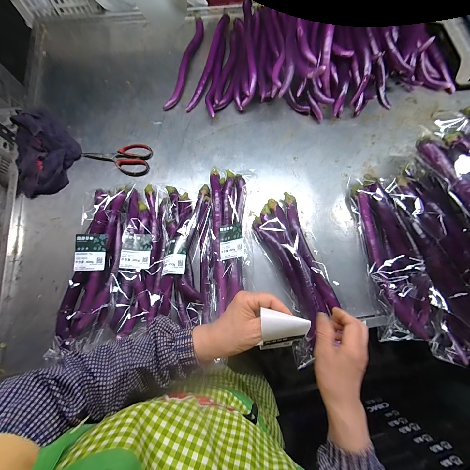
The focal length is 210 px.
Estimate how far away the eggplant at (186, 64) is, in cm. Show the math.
Edge pixels: (201, 18), (168, 110)
True span ≈ 31.7 cm
Apparent span = sqrt((201 - 168)^2 + (110 - 18)^2) = 98 px
Depth = focal length * true span / apparent span = 210 * 31.7 / 98 = 67.9 cm
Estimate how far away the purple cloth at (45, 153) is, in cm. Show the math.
Edge pixels: (33, 110), (33, 198)
True span ≈ 24.1 cm
Apparent span = 198 - 110 = 88 px
Depth = focal length * true span / apparent span = 210 * 24.1 / 88 = 57.5 cm
